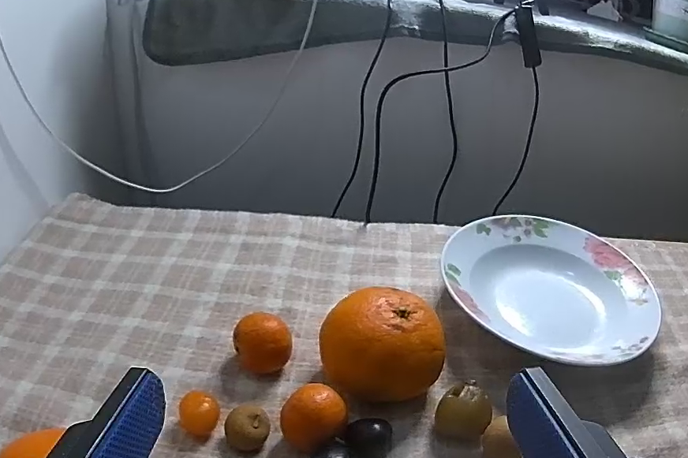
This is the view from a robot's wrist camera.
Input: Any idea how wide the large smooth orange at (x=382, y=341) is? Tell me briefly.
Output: Maybe 7.2 centimeters.
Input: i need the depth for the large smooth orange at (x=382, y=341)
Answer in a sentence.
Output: It's roughly 25.8 centimeters from the lens.
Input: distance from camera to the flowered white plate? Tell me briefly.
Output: Looks like 37.2 centimeters.
